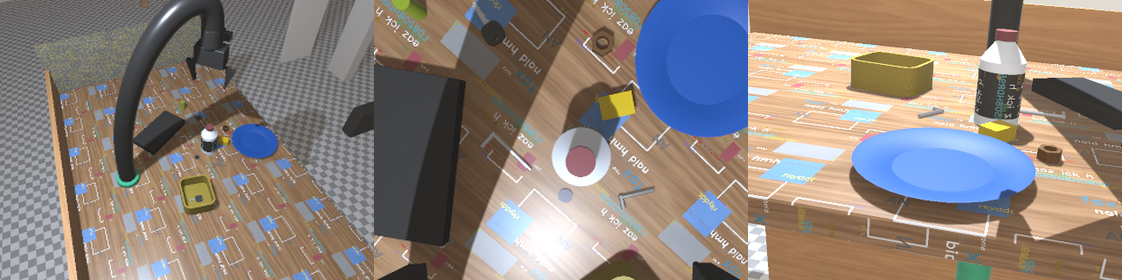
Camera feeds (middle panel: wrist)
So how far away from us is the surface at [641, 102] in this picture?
Approx. 46.5 cm
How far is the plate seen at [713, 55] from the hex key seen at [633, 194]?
Approx. 20.5 cm
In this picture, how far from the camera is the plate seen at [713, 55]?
Approx. 45.1 cm
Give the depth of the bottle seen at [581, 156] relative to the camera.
Approx. 34.4 cm
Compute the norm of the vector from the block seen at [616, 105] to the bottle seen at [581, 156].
Approx. 13.1 cm
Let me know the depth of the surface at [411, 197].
Approx. 47.3 cm
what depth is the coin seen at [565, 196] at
Approx. 48.0 cm
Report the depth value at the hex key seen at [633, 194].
Approx. 46.9 cm
